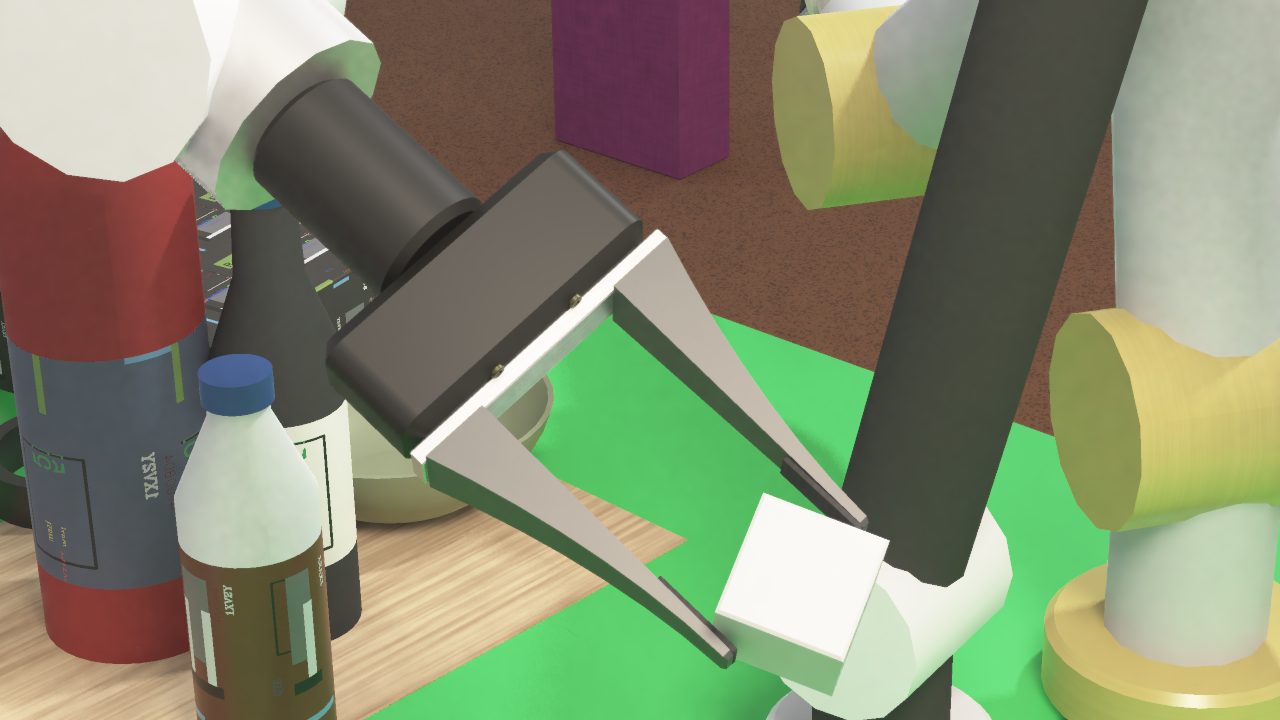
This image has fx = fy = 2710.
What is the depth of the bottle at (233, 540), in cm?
109.9
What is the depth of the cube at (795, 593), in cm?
80.5
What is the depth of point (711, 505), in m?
1.363
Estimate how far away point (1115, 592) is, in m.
1.175
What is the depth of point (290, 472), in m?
1.101
